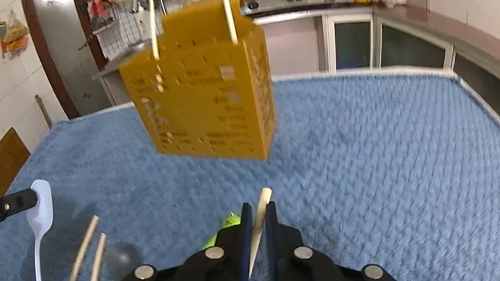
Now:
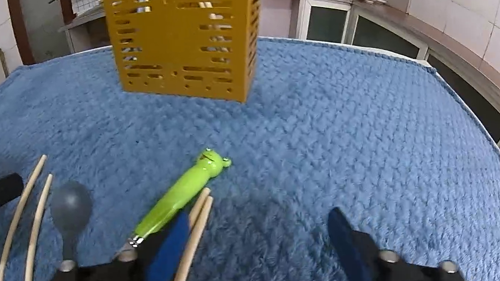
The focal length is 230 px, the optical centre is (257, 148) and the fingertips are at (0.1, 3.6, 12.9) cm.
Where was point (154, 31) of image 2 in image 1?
[174, 106]
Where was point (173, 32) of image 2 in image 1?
[191, 106]
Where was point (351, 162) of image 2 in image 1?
[362, 212]
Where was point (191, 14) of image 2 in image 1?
[202, 90]
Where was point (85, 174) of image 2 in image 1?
[133, 234]
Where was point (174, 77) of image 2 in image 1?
[200, 142]
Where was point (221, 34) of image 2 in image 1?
[232, 105]
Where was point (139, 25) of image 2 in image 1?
[160, 101]
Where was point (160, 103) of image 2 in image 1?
[191, 165]
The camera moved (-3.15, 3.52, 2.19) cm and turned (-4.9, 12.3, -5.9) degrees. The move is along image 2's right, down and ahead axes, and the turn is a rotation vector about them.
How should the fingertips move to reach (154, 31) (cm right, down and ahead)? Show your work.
Match in image 1: (174, 106)
Lens distortion: too large to triangulate
Estimated depth ~ 18.0 cm
Right of the camera ~ -9.7 cm
Down from the camera ~ -11.0 cm
From the fingertips = (right, down, depth) - fingertips = (-9.7, -11.0, 18.0) - (0.1, 3.6, 12.9) = (-9.8, -14.6, 5.1) cm
Would closing now pinch that exact spot? no
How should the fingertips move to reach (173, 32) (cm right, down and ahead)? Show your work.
Match in image 1: (191, 106)
Lens distortion: too large to triangulate
Estimated depth ~ 18.0 cm
Right of the camera ~ -7.7 cm
Down from the camera ~ -10.6 cm
From the fingertips = (right, down, depth) - fingertips = (-7.7, -10.6, 18.0) - (0.1, 3.6, 12.9) = (-7.8, -14.2, 5.1) cm
Would closing now pinch that exact spot? no
